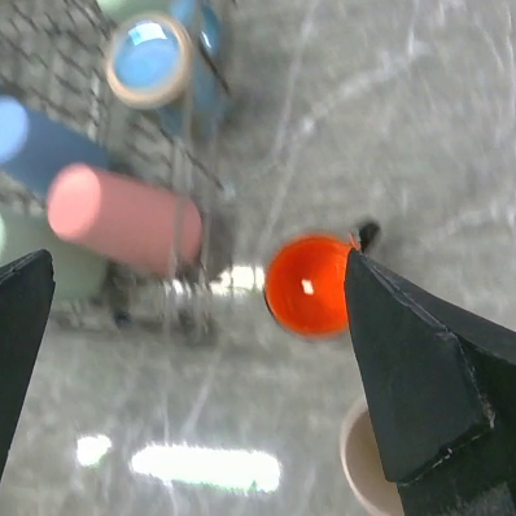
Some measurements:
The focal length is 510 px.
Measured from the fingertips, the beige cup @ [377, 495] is 300 millimetres away.
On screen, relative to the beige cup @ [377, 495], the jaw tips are higher.
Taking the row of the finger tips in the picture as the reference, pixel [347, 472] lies below it.
